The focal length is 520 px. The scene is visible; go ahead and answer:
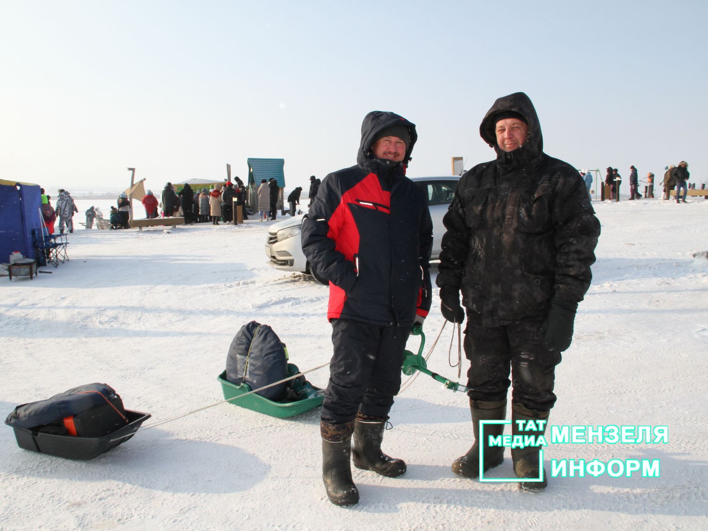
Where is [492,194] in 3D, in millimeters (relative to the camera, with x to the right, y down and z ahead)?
(709, -364, 2673)

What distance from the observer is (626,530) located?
7.47ft

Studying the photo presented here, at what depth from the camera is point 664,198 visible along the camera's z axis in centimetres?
2248

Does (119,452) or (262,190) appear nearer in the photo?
(119,452)

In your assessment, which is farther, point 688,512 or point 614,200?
point 614,200

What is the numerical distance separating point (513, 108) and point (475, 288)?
919 millimetres

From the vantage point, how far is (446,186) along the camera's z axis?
8670mm

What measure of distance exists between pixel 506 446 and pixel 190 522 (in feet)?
5.80

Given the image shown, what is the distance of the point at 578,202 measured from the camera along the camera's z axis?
248 centimetres

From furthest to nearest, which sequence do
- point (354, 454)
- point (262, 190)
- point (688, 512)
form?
point (262, 190), point (354, 454), point (688, 512)

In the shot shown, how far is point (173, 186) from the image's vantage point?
24.5m

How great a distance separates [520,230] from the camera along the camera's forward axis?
254 centimetres

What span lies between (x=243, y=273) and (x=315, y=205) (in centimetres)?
691

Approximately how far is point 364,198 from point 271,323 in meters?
3.67

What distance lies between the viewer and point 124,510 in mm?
2454

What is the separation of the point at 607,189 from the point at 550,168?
90.7 ft

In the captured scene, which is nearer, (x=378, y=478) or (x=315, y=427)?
(x=378, y=478)

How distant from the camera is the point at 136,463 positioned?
9.62 ft

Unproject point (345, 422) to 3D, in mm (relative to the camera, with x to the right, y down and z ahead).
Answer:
(-42, 782, 2586)

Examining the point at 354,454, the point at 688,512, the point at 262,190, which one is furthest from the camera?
the point at 262,190

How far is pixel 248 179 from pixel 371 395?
24.6 meters

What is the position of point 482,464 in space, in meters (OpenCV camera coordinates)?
(0.67, 1.04, 2.74)

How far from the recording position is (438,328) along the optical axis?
5714 millimetres
